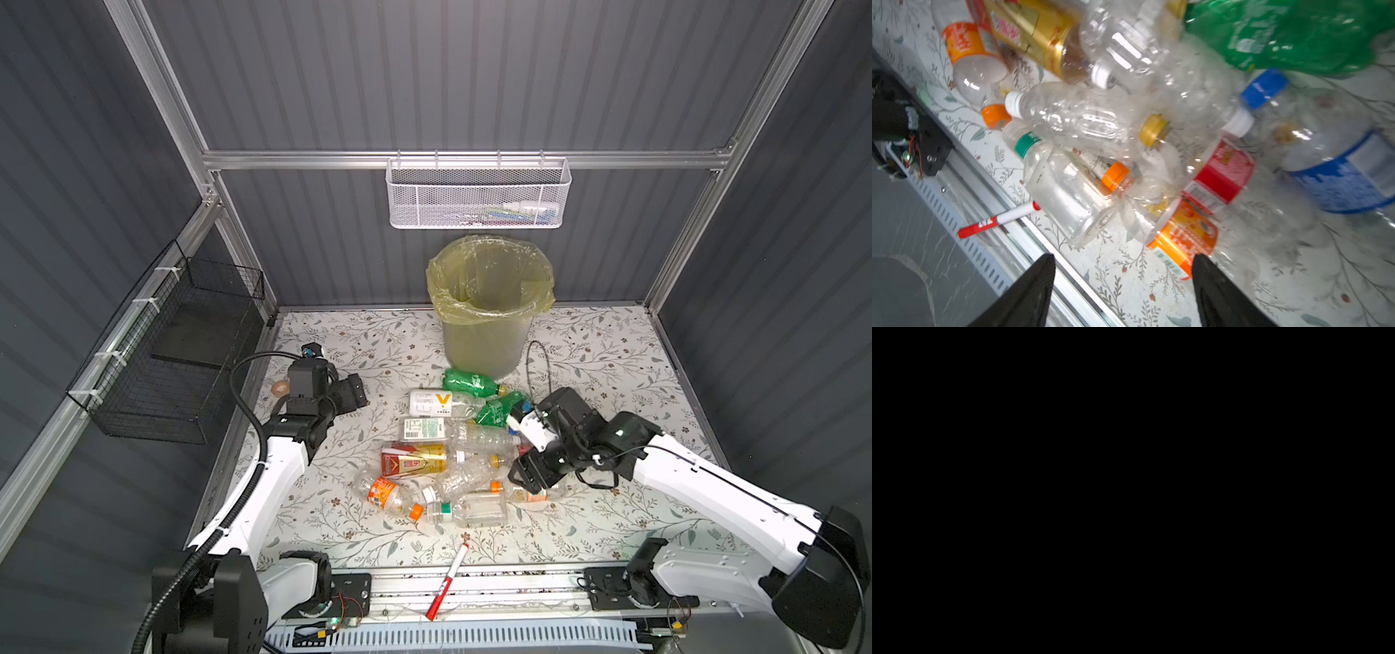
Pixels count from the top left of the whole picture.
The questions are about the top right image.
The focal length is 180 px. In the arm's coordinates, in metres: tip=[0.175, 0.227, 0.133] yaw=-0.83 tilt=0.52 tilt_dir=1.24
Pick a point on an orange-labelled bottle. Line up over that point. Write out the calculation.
Orange-labelled bottle: at (1183, 234)
Where the gripper would land: (1150, 203)
Offset right in the picture: about 0.033 m
Offset up in the picture: about -0.010 m
Picture right, in the arm's axes = (cos(yaw), sin(yaw)) = (cos(-0.83), sin(-0.83)) = (0.675, -0.738)
Picture up, in the arm's axes = (-sin(yaw), cos(yaw)) = (0.738, 0.675)
Move = offset right * picture right + offset up * picture up = 0.033 * (0.675, -0.738) + (-0.010) * (0.738, 0.675) = (0.015, -0.031) m
New position = tip + move = (0.175, 0.227) + (0.015, -0.031) = (0.190, 0.196) m
Length of the move = sqrt(0.015^2 + (-0.031)^2) = 0.034 m
Lined up to begin with (within 0.02 m)? 0.034 >= 0.02, so no
